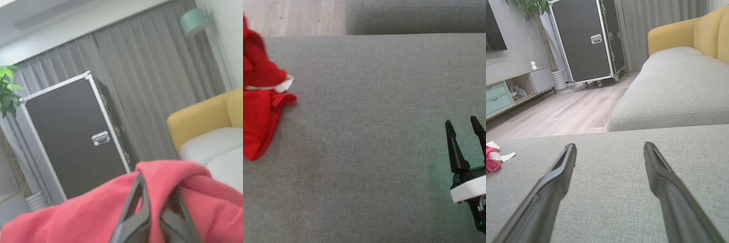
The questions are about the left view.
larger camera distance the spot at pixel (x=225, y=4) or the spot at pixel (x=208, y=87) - The spot at pixel (x=208, y=87).
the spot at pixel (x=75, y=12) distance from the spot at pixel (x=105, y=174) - 2.21m.
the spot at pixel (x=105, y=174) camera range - 2.52m.
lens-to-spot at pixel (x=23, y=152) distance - 3.56m.
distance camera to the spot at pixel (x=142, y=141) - 3.57m.
